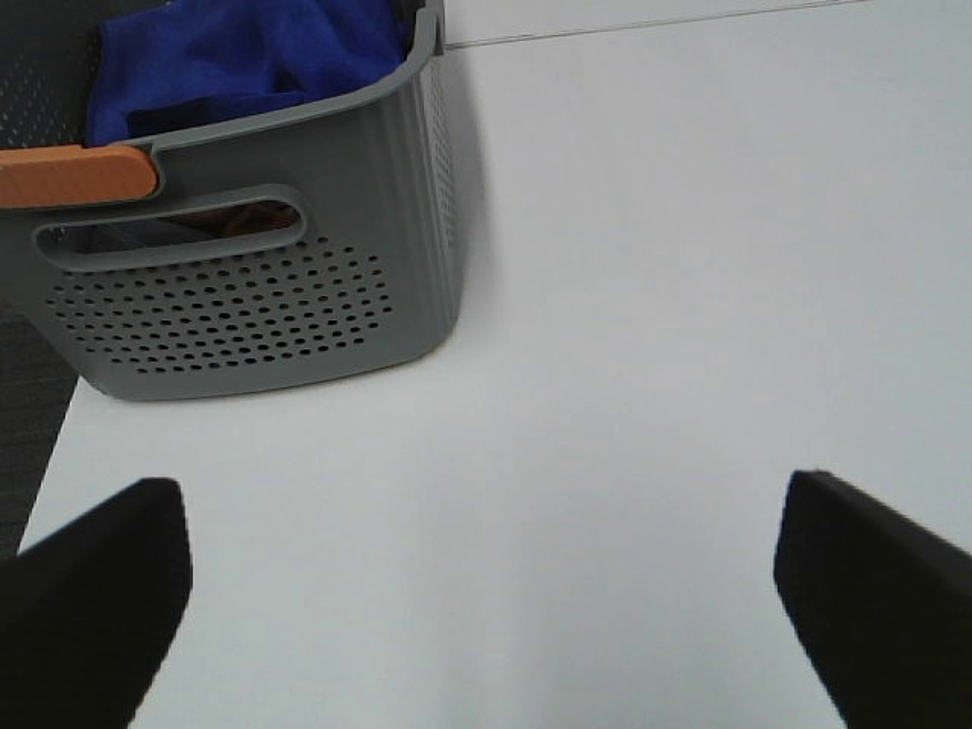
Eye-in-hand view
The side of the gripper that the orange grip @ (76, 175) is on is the left.
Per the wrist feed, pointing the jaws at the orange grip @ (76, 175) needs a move up.
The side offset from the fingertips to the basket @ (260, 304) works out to 110 millimetres left.
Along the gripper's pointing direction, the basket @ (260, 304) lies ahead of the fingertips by 263 millimetres.
